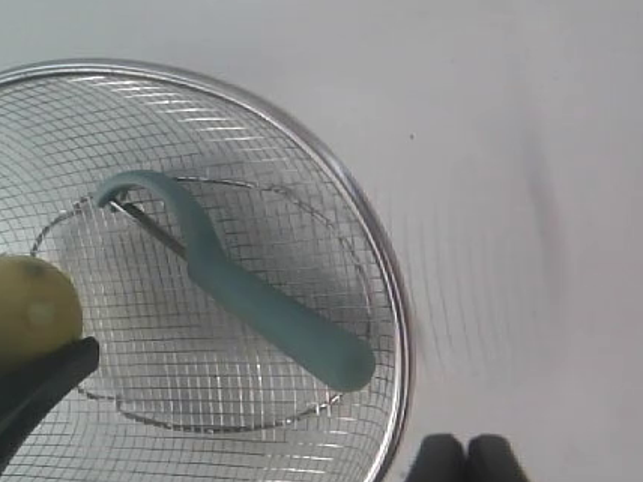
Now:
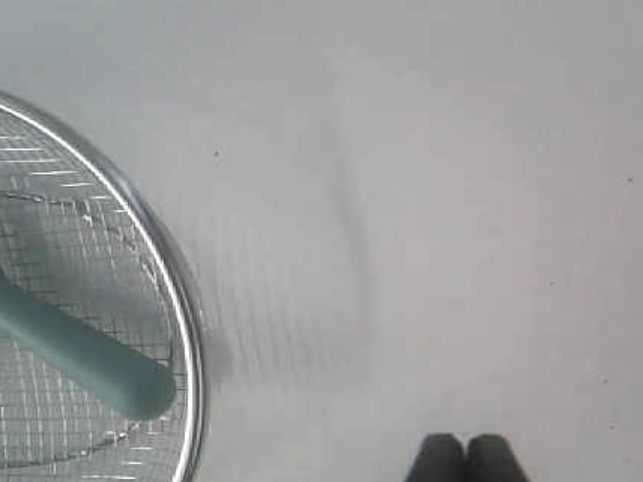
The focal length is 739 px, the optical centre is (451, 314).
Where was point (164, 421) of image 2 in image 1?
[363, 393]
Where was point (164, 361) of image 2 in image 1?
[364, 336]
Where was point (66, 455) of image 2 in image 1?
[274, 423]
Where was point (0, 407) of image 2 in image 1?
[217, 377]
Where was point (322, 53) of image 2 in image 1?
[519, 30]
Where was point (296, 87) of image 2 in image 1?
[493, 66]
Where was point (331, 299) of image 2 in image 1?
[522, 278]
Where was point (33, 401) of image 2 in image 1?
[245, 372]
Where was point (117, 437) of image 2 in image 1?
[320, 408]
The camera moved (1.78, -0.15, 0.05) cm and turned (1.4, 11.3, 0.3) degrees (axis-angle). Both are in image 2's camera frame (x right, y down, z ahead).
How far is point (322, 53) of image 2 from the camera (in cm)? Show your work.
Match in image 1: (519, 30)
Lens distortion: small
Corrected for the turn = (519, 30) rotated by (-1.4, -11.3, -0.3) degrees = (371, 50)
Disparity in x = 371 − 322 = 49 px
Pixels from centre = 371 − 451 = -80 px
Depth = (focal length × move right − pixels from centre × move ahead) / disparity = (739 × 1.78 − (-80) × 0.05) / 49 = (1315.42 − (-4)) / 49 = 1319.42 / 49 = 26.9 cm
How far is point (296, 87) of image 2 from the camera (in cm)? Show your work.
Match in image 1: (493, 66)
Lens distortion: small
Corrected for the turn = (493, 66) rotated by (-1.4, -11.3, -0.3) degrees = (345, 84)
Disparity in x = 345 − 296 = 49 px
Pixels from centre = 345 − 451 = -106 px
Depth = (focal length × move right − pixels from centre × move ahead) / disparity = (739 × 1.78 − (-106) × 0.05) / 49 = (1315.42 − (-5.3)) / 49 = 1320.72 / 49 = 27.0 cm
